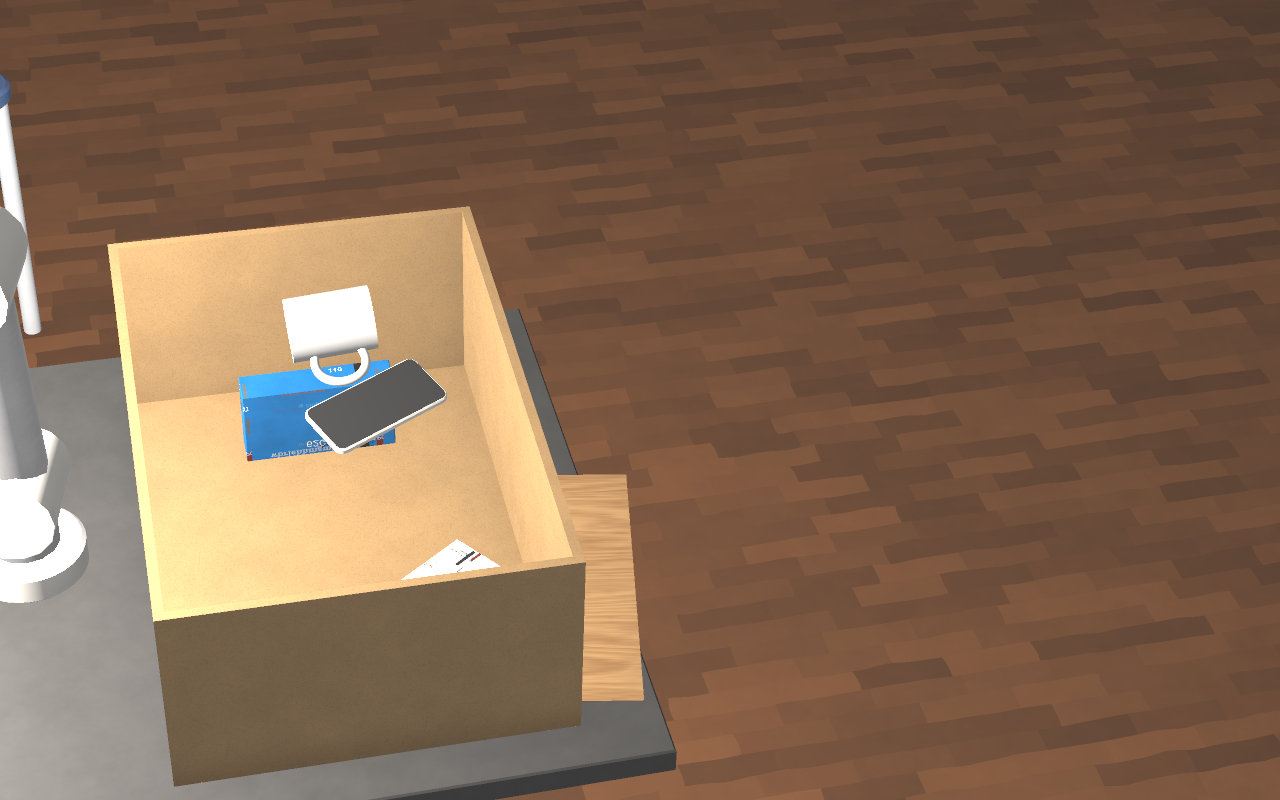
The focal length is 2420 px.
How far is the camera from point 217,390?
109.35 inches

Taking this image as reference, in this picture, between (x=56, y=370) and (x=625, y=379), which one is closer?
(x=56, y=370)

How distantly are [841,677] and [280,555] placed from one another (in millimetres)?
1083

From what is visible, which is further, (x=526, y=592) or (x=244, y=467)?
(x=244, y=467)

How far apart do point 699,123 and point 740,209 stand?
0.948 ft

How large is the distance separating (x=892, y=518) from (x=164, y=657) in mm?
1669

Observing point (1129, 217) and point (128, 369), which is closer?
point (128, 369)

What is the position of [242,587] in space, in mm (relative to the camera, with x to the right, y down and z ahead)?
(-417, 197, 2532)

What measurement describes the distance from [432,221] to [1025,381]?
1.517 m

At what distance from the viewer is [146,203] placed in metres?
4.245

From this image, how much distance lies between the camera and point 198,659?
2.222m

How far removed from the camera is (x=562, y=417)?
3824 millimetres

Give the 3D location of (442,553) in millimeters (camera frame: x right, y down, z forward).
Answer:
(-202, 157, 2473)

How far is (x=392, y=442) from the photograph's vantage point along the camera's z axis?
107.20 inches

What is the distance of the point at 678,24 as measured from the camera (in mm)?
4798

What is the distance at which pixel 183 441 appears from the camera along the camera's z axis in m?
2.713

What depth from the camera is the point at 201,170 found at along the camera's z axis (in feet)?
14.214
